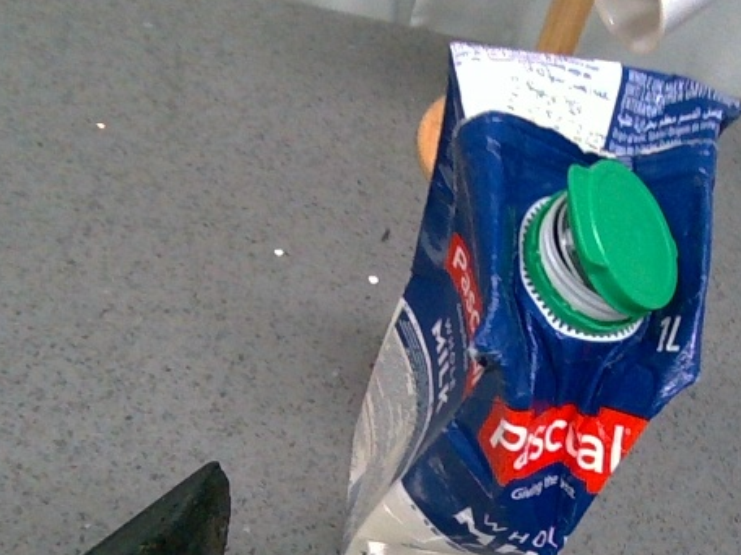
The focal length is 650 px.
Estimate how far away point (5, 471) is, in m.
0.262
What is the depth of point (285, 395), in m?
0.306
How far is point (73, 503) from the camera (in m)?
0.261
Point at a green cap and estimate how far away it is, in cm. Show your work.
Location: (624, 244)
Opposite edges: (589, 166), (651, 310)
Span in the image = √((651 − 589)² + (310 − 166)²) = 157 px
Actual span ≈ 2.9 cm
Distance = focal length × actual span / span in the image = 650 × 2.9 / 157 = 12.0 cm
